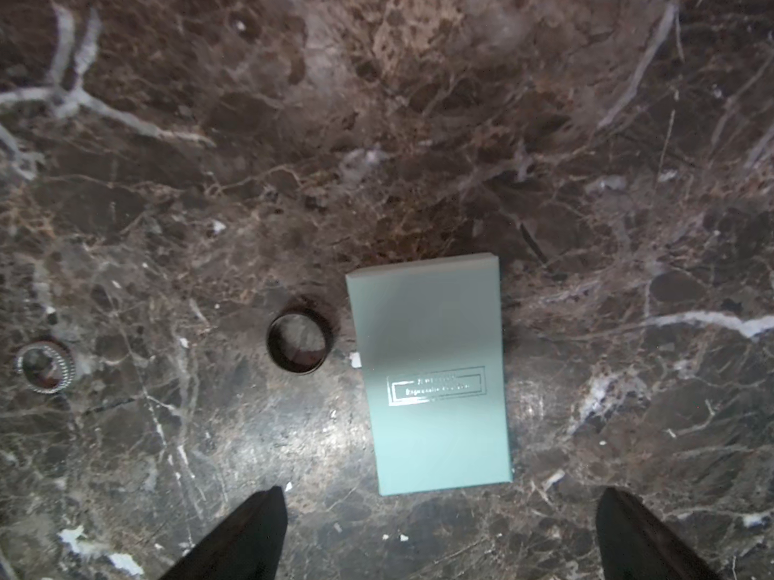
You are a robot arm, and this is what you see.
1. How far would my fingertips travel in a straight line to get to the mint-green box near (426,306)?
5.7 centimeters
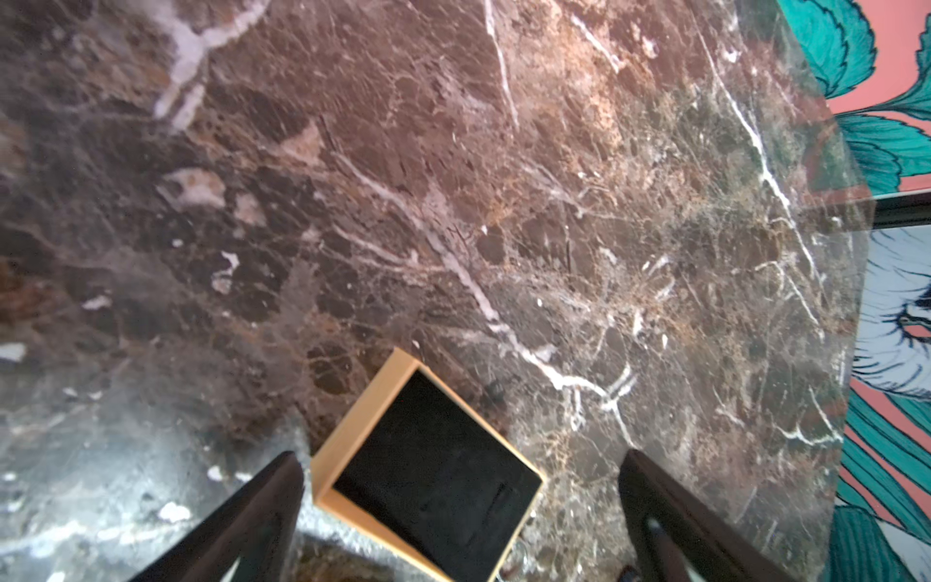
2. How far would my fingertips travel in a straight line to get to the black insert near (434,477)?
2.5 centimeters
